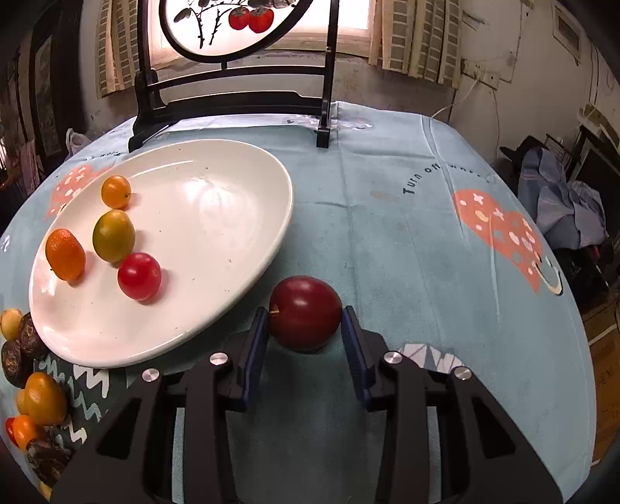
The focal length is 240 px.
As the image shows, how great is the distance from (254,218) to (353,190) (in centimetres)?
9.9

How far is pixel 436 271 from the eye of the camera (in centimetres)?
15.1

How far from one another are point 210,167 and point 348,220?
6.14 inches

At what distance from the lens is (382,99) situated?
779 millimetres

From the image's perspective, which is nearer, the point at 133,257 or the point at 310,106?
the point at 133,257

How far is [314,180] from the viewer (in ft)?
0.784

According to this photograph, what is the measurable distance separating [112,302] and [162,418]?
0.119 metres

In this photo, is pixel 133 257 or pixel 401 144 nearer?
pixel 133 257

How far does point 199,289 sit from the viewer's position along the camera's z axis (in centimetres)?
13.7

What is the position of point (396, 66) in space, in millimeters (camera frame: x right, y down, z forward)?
(278, -578, 528)

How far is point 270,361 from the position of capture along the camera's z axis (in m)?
0.119

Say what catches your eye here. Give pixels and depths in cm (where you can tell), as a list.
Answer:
- white oval plate [240, 267]
- red cherry tomato [139, 276]: 11.5 cm
- dark red plum [305, 312]: 10.9 cm

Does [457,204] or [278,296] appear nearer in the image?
[278,296]

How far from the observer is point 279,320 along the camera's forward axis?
0.111 m

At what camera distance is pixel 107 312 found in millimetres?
119

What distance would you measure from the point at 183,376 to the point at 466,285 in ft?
0.579

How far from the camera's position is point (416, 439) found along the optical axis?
0.042 metres

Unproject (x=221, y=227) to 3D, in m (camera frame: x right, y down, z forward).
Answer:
(-0.067, -0.020, 0.177)
